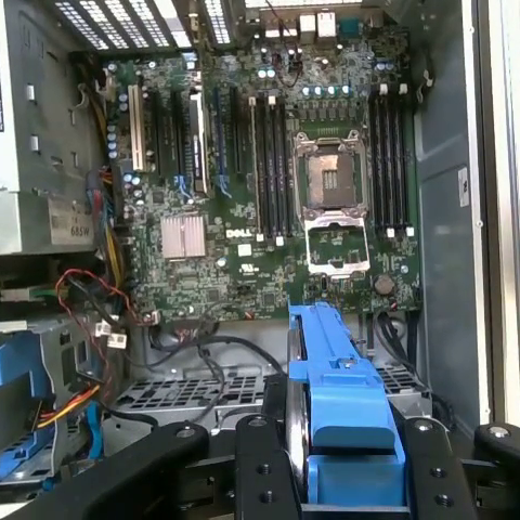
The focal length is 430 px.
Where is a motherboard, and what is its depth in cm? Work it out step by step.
Position in the image: (263, 157)
Edges: (121, 189), (413, 166)
Span in the image = sqrt((413 - 121)**2 + (189 - 166)**2) = 293 px
Physical span ~ 31.1 cm
Distance from the camera = focal length * physical span / span in the image = 430 * 31.1 / 293 = 45.6 cm
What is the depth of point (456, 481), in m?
0.086
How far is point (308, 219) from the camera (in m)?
0.452
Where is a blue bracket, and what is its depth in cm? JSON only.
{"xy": [358, 454], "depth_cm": 9.8}
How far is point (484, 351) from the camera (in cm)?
32.0
